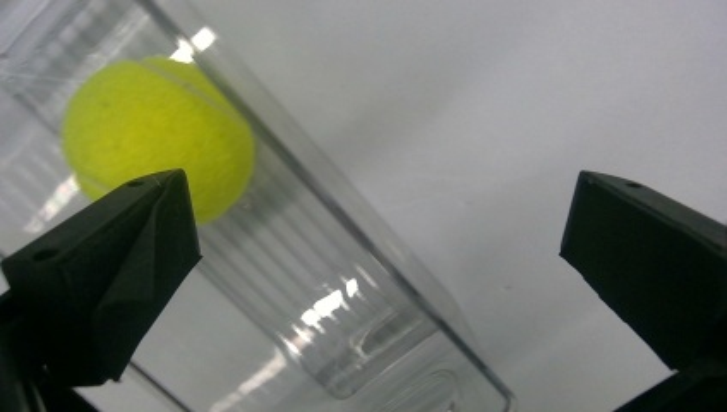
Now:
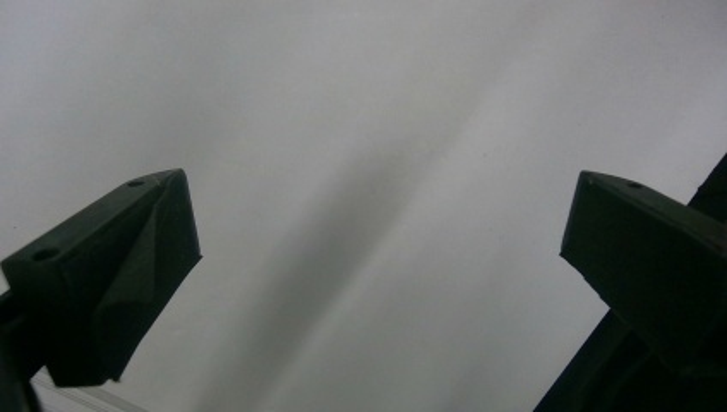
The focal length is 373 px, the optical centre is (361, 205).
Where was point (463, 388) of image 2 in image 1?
hidden
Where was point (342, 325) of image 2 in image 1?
hidden
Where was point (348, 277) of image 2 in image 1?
hidden
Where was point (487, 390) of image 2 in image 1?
hidden
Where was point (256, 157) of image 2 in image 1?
[585, 77]
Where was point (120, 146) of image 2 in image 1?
[487, 37]
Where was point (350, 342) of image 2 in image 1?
hidden
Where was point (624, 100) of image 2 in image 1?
out of view
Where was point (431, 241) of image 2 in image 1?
[687, 189]
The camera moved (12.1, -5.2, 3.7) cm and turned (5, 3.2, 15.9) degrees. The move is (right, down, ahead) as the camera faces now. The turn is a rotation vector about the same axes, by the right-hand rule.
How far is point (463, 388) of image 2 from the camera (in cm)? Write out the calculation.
In image 1: hidden, so can't triangulate
Depth by eye ≈ 17.7 cm
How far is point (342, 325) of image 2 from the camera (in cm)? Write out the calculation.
In image 1: hidden, so can't triangulate
Depth by eye ≈ 16.5 cm
